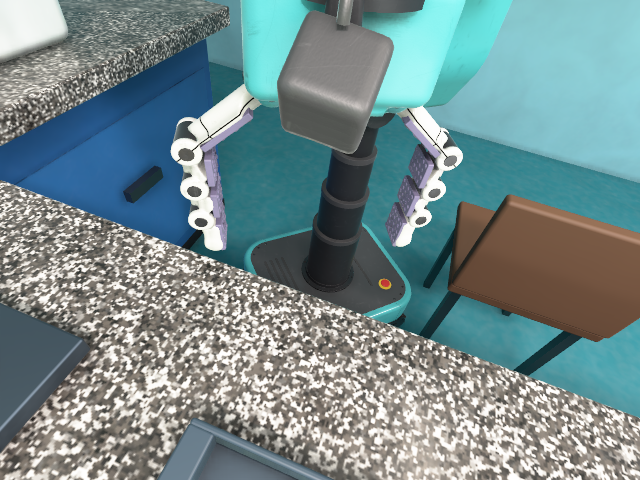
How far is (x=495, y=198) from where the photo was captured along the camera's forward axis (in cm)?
216.6

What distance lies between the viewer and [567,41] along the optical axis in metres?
2.10

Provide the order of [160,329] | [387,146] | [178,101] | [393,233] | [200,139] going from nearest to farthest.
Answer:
[200,139], [393,233], [160,329], [178,101], [387,146]

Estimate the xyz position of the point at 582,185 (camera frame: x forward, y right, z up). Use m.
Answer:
(2.381, 1.758, 0.365)

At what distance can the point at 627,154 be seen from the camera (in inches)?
94.32

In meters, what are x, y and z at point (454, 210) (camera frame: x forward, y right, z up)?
(2.041, 0.772, 0.169)

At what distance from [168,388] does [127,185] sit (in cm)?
92.8

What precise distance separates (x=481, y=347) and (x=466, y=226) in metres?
0.56

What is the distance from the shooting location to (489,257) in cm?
92.3

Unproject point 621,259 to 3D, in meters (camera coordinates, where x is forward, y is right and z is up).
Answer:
(0.802, 0.680, -0.044)

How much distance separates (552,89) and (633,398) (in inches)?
72.68

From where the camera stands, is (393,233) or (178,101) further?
(178,101)

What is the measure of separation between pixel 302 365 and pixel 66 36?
992mm

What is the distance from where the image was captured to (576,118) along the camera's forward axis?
2354mm

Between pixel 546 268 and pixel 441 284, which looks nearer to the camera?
pixel 546 268

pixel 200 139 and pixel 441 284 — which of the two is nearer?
pixel 200 139

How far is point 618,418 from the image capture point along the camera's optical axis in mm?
390

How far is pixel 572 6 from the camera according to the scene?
6.535 ft

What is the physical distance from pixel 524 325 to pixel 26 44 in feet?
6.26

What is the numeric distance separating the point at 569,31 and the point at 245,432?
2.69m

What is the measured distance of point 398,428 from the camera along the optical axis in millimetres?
356

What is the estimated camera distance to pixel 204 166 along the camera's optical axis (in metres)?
0.19

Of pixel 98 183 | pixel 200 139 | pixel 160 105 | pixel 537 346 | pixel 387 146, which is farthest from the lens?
pixel 387 146
